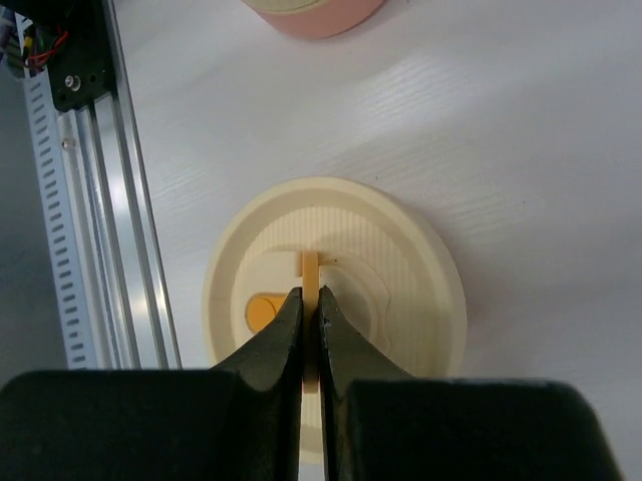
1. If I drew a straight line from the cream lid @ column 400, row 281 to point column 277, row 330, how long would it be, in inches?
About 2.6 inches.
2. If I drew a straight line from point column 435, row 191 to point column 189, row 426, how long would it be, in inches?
About 8.5 inches.
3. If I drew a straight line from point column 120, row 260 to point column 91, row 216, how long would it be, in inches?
About 2.0 inches.
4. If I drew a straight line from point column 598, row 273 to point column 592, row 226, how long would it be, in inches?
About 0.9 inches.
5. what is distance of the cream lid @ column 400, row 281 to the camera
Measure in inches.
About 6.0 inches.
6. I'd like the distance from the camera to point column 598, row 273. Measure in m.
About 0.195 meters.
